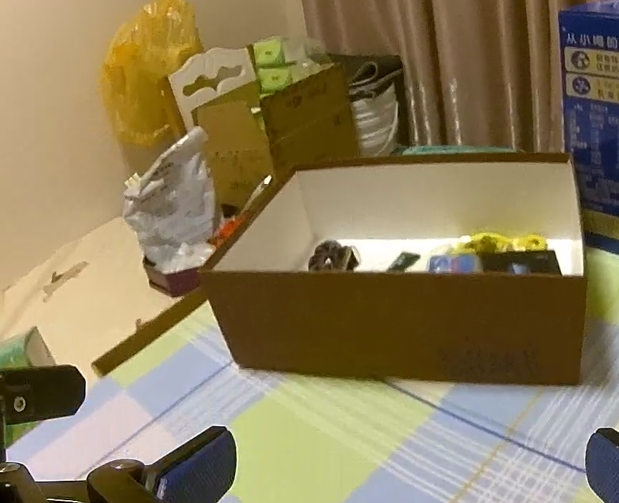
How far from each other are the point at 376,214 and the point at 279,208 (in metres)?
0.12

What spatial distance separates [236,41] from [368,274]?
5.739ft

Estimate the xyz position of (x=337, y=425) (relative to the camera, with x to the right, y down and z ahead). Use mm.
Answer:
(22, 147, 439)

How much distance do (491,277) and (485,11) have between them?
139.0cm

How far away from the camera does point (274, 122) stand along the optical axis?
1319 mm

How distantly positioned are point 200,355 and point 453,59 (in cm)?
138.5

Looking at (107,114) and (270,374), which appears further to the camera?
(107,114)

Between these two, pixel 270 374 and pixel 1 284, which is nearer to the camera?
pixel 270 374

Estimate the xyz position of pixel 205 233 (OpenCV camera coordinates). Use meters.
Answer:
(-0.262, -0.048, 1.339)

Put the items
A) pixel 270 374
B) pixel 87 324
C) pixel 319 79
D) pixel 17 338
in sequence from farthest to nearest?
pixel 319 79, pixel 87 324, pixel 17 338, pixel 270 374

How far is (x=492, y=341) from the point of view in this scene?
0.40 metres

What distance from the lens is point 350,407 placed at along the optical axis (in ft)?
1.49

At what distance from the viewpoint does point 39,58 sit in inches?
57.73

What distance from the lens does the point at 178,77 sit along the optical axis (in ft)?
4.99

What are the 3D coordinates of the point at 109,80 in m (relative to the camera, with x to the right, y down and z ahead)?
(-0.652, -0.546, 1.575)

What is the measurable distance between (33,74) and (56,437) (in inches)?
54.10

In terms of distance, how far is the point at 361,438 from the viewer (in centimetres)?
41.9

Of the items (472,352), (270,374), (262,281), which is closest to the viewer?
(472,352)

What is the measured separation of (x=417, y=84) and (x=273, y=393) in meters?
1.43

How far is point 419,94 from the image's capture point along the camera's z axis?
1700 millimetres

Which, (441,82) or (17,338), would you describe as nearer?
(17,338)

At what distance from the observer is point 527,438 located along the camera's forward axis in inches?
14.55

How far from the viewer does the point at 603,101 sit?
1.520ft
